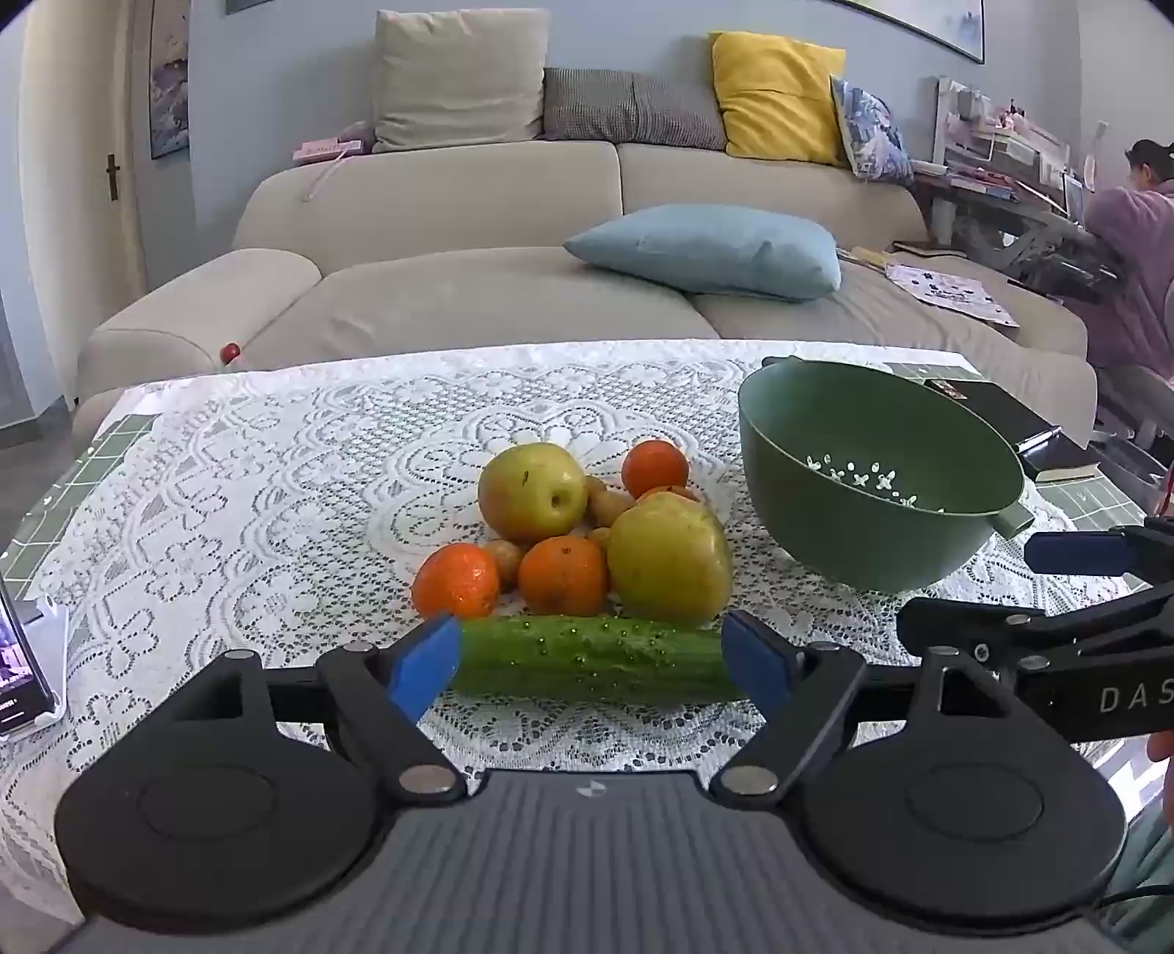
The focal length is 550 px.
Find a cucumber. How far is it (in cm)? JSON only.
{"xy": [536, 657], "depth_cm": 22.3}
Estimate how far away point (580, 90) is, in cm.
113.9
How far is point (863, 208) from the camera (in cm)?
129.7
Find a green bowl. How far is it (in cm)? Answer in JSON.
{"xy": [874, 478], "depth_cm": 39.5}
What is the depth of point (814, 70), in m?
1.12
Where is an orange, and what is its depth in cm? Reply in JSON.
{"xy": [454, 581], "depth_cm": 25.4}
